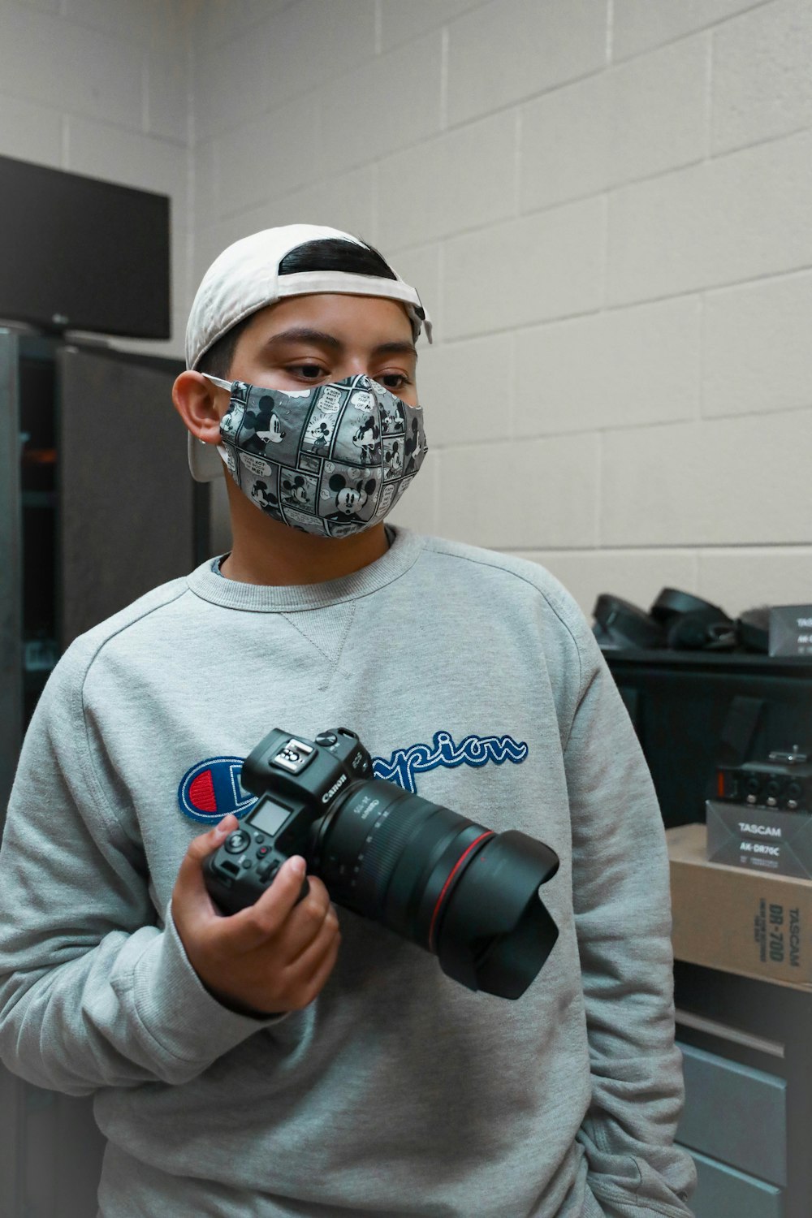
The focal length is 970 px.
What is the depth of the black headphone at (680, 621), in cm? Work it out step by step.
Opposite edges: (592, 616), (769, 621)
True size across the line of sight ≈ 27.9 cm
Apparent size = √((769 - 592)² + (621 - 616)²) = 177 px
Distance from the camera = focal length × true size / apparent size = 970 × 27.9 / 177 = 152.9 cm
